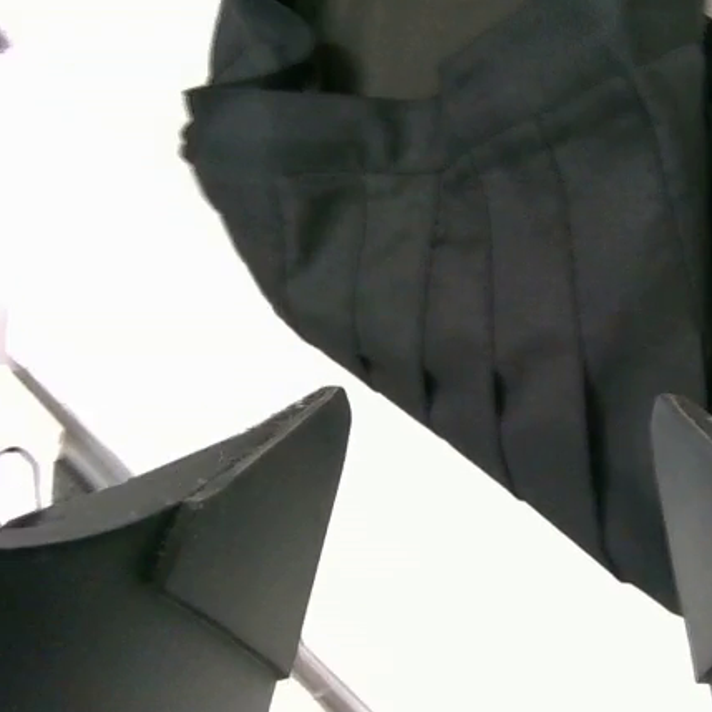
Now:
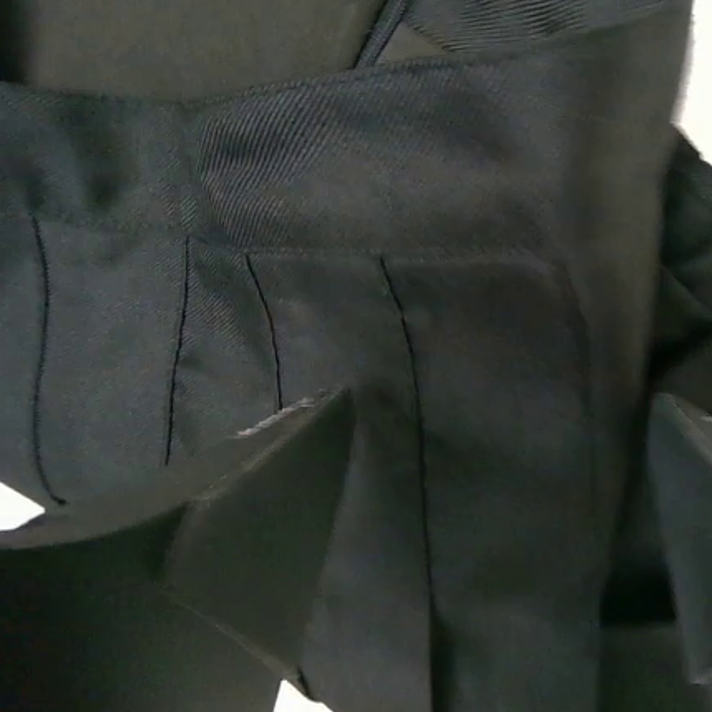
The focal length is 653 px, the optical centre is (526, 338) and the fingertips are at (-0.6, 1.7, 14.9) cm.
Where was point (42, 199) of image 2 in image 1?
[365, 161]
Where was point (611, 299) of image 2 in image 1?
[666, 98]
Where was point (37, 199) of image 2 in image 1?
[362, 161]
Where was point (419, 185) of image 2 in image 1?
[553, 62]
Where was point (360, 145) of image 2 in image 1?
[522, 51]
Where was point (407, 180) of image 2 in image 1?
[547, 62]
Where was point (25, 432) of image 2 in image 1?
[347, 311]
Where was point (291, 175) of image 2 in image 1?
[490, 83]
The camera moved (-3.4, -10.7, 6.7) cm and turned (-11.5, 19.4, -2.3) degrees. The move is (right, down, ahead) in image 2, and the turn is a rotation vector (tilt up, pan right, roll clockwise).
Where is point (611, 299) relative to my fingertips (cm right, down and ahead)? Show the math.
Same point in image 1: (666, 98)
Lens distortion: small
Corrected for the turn = (666, 98) rotated by (11.5, -19.4, 2.3) degrees = (458, -58)
Parallax in y = -58 − 299 = -357 px
Pixels from centre = -58 − 338 = -396 px
Depth = (focal length × move down − pixels from centre × move ahead) ÷ parallax = (653 × (-10.7) − (-396) × 6.7) ÷ (-357) = (-6987.1 − (-2653.2)) ÷ (-357) = -4333.9 ÷ (-357) = 12.1 cm
Right of the camera = (x − centre x) × depth ÷ focal length = (611 − 526) × 12.1 ÷ 653 = 1.6 cm
Down from the camera = (y − centre y) × depth ÷ focal length = (299 − 338) × 12.1 ÷ 653 = -0.7 cm
From the fingertips = (right, down, depth) − fingertips = (1.6, -0.7, 12.1) − (-0.6, 1.7, 14.9) = (2.2, -2.4, -2.8) cm
Between the fingers? no
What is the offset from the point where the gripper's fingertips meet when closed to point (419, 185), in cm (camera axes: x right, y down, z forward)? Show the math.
Same point in image 1: (553, 62)
Lens distortion: small
Corrected for the turn = (553, 62) rotated by (11.5, -19.4, 2.3) degrees = (331, -131)
Parallax in y = -131 − 185 = -316 px
Pixels from centre = -131 − 338 = -469 px
Depth = (focal length × move down − pixels from centre × move ahead) ÷ parallax = (653 × (-10.7) − (-469) × 6.7) ÷ (-316) = (-6987.1 − (-3142.3)) ÷ (-316) = -3844.8 ÷ (-316) = 12.2 cm
Right of the camera = (x − centre x) × depth ÷ focal length = (419 − 526) × 12.2 ÷ 653 = -2.0 cm
Down from the camera = (y − centre y) × depth ÷ focal length = (185 − 338) × 12.2 ÷ 653 = -2.9 cm
From the fingertips = (right, down, depth) − fingertips = (-2.0, -2.9, 12.2) − (-0.6, 1.7, 14.9) = (-1.4, -4.6, -2.7) cm
Between the fingers? no
